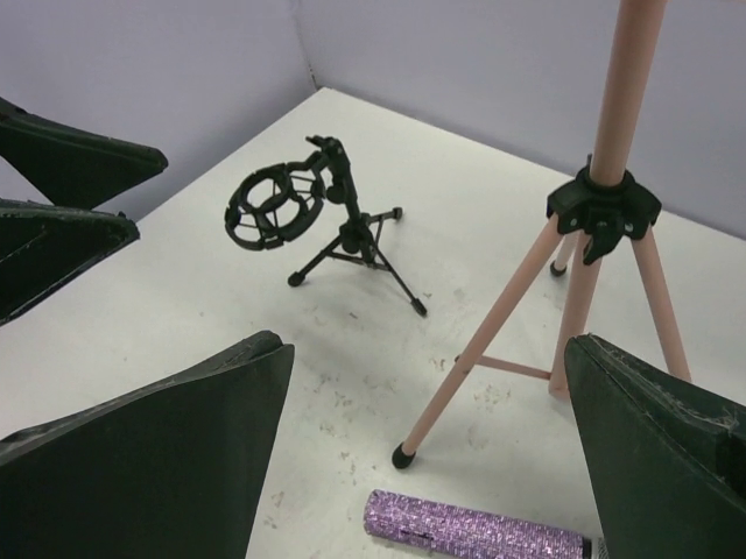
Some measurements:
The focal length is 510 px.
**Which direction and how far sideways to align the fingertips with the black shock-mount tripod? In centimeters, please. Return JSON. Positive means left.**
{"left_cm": 8.9}

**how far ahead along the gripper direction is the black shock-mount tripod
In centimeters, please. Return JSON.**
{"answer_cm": 33.0}

